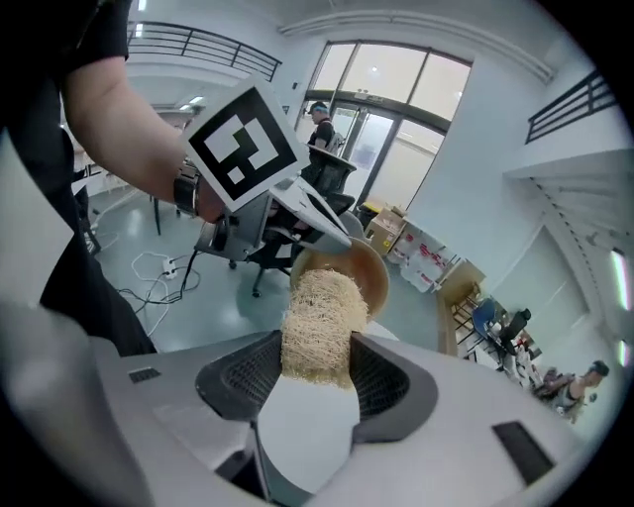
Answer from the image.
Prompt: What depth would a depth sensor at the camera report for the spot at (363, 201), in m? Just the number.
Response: 3.08

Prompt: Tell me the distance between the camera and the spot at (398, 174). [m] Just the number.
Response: 2.51

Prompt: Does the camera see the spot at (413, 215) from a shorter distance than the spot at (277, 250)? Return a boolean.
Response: false

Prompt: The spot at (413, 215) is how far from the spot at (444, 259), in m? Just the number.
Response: 0.95

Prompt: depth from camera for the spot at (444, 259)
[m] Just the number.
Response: 2.05

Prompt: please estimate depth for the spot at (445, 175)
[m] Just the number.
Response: 1.86

